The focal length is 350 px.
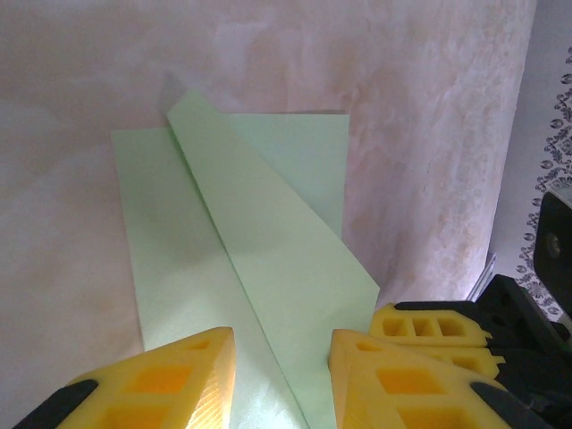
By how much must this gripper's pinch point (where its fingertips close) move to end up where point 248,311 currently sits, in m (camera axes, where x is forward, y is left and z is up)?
(0.036, 0.012, 0.000)

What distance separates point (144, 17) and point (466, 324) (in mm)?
161

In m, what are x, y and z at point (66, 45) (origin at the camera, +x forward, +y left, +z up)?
(0.068, 0.042, 0.034)

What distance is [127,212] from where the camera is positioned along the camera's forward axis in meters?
0.085

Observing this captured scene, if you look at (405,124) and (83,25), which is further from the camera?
(405,124)

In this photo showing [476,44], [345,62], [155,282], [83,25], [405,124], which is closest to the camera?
[83,25]

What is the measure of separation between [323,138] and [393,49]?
0.069m

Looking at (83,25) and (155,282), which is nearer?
(83,25)

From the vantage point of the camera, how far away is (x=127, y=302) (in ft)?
0.296

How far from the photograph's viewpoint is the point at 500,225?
0.577m

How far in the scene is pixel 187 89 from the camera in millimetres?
90

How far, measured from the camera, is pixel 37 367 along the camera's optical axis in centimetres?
7.7

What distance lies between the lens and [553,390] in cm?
12.2

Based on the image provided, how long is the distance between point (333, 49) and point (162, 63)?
0.075 meters

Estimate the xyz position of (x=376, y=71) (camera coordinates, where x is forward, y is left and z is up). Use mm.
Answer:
(162, -45, 68)

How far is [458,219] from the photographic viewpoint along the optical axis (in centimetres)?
34.3

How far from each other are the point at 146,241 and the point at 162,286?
0.57 inches

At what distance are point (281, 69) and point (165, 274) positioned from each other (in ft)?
0.243

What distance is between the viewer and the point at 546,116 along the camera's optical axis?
19.55 inches

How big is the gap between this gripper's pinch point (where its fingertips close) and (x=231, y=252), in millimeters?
35

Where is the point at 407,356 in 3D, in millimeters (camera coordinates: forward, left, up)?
(74, -27, -29)

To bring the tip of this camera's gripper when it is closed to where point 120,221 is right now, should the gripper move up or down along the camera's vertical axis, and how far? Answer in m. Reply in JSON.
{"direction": "up", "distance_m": 0.033}

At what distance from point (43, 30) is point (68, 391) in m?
0.066

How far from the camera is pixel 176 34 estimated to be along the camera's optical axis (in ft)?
0.277

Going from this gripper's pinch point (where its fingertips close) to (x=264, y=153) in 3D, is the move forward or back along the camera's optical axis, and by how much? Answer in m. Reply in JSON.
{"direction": "forward", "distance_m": 0.023}

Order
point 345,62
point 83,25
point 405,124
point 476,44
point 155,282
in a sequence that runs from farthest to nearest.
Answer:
1. point 476,44
2. point 405,124
3. point 345,62
4. point 155,282
5. point 83,25

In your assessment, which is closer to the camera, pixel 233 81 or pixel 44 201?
pixel 44 201
